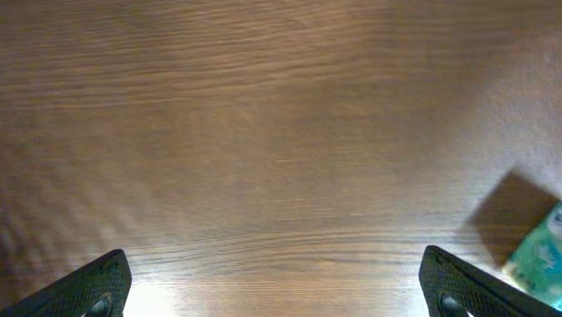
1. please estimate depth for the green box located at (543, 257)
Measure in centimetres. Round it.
~23 centimetres.
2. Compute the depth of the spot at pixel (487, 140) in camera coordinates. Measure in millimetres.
~240 millimetres.
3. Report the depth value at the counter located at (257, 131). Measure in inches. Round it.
~10 inches.
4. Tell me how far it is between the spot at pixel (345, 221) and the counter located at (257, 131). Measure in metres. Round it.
~0.11 metres.
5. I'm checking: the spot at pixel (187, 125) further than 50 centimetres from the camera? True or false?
False.
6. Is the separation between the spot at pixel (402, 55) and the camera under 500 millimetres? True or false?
True.
